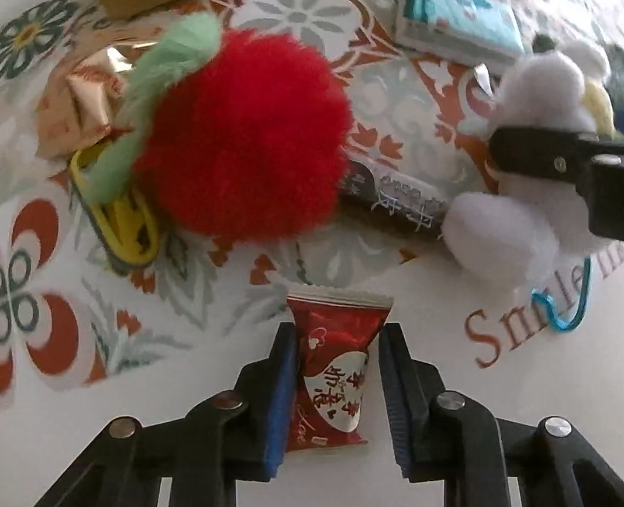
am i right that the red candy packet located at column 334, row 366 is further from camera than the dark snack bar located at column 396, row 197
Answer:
no
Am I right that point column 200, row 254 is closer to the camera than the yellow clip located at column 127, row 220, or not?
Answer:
no
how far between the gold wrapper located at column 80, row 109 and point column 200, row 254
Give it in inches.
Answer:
3.3
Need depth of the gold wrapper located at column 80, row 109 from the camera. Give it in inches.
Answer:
4.8
